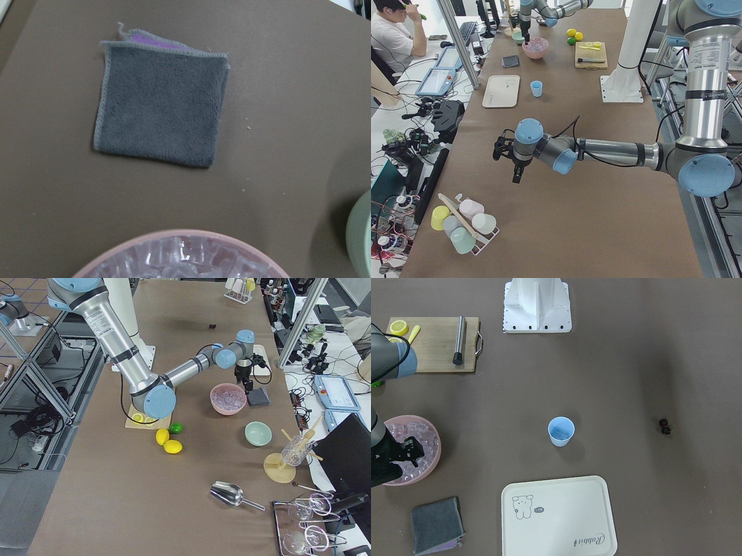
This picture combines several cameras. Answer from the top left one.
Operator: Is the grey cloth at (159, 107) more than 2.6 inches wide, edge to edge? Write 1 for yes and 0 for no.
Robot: 1
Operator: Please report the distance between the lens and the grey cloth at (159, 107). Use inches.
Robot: 10.8 inches
